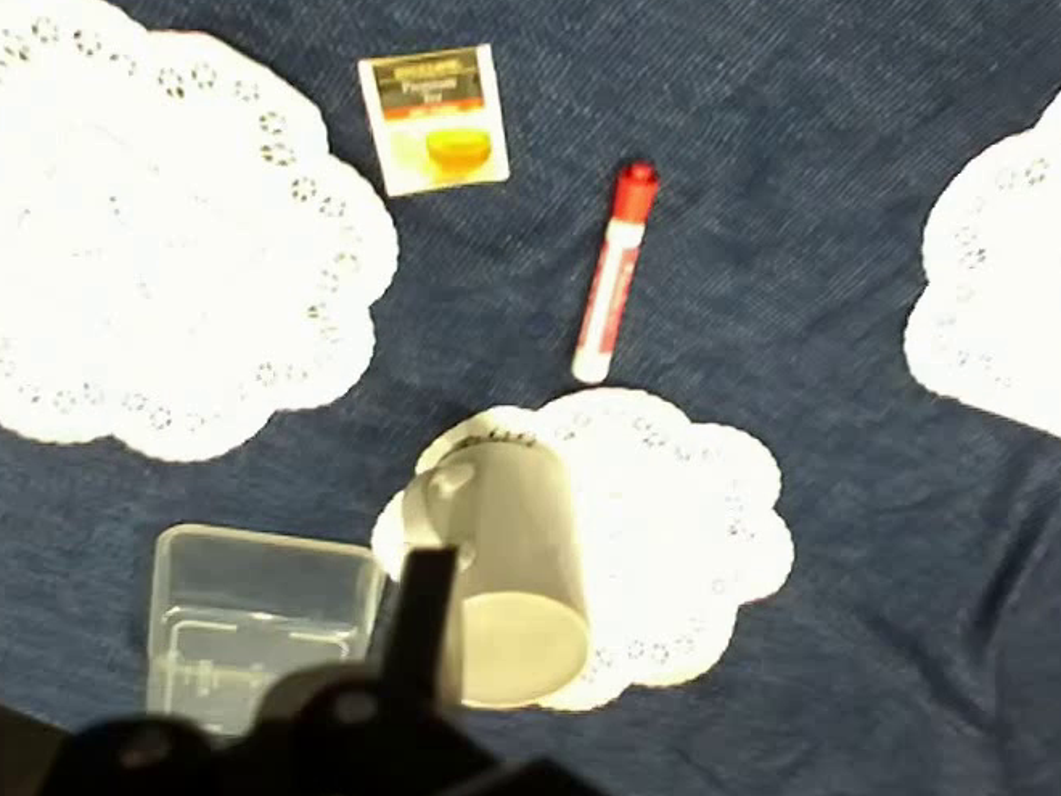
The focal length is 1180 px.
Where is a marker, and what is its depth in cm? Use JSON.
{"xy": [634, 182], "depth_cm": 54.2}
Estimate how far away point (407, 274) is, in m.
0.574
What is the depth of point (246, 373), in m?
0.605
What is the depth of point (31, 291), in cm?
56.5
